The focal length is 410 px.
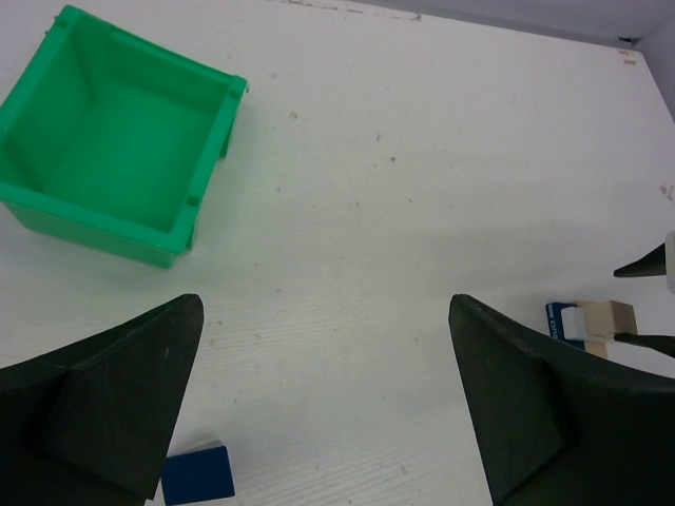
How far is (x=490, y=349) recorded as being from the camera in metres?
0.111

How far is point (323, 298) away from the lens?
350 millimetres

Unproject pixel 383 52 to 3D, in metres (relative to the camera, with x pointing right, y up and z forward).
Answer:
(0.045, 0.237, 0.474)

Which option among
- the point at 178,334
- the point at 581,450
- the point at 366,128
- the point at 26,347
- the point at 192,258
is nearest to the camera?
the point at 581,450

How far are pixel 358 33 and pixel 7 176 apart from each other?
37.6 cm

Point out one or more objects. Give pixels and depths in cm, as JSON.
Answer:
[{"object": "blue wedge", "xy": [198, 474], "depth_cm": 26.4}]

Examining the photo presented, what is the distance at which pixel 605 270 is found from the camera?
49.4cm

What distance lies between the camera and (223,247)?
335mm

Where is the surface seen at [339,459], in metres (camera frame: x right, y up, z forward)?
(-0.004, -0.155, 0.313)

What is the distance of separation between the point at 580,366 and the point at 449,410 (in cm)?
30.4

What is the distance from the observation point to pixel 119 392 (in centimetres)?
9.5

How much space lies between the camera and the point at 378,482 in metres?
0.317

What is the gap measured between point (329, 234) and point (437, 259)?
112mm

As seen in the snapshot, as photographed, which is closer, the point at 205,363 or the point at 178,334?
the point at 178,334

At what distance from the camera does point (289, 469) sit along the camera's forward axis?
0.299 metres

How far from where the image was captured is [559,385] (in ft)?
0.251

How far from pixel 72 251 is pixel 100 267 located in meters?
0.022

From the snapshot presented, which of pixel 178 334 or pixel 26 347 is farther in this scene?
pixel 26 347
